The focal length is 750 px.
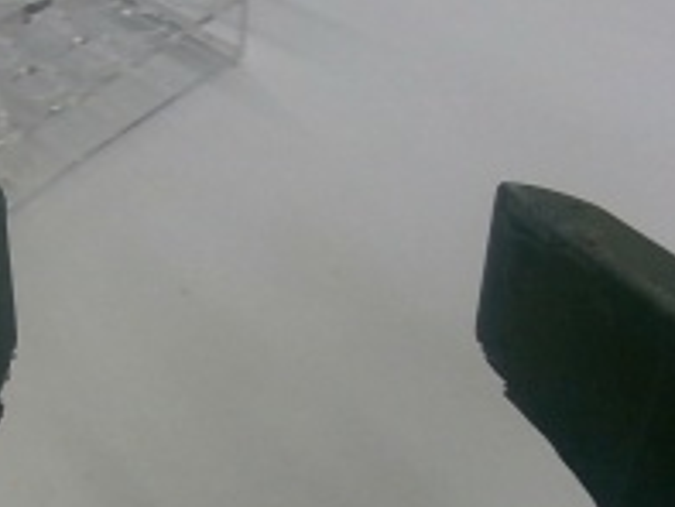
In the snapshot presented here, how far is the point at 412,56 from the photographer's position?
315 millimetres

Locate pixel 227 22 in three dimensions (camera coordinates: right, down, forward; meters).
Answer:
(-0.047, -0.099, 0.313)

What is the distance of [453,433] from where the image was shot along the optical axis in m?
0.205

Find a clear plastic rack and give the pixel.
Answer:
[1,22]

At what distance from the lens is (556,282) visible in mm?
87

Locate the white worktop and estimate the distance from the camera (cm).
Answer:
(358, 142), 27.6 cm

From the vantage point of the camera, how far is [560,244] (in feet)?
0.282

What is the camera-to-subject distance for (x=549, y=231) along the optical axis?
87 mm

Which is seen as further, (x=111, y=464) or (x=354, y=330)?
(x=354, y=330)

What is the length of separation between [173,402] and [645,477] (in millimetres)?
139

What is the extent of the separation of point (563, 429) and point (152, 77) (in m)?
0.233

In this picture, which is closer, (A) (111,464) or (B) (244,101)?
(A) (111,464)

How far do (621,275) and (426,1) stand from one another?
0.287 m

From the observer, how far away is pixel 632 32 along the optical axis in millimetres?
346

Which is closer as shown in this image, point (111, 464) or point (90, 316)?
point (111, 464)

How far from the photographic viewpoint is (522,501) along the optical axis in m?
0.196

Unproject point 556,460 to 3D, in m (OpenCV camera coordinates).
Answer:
(0.054, 0.053, 0.205)

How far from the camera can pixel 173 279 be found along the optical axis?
0.223m
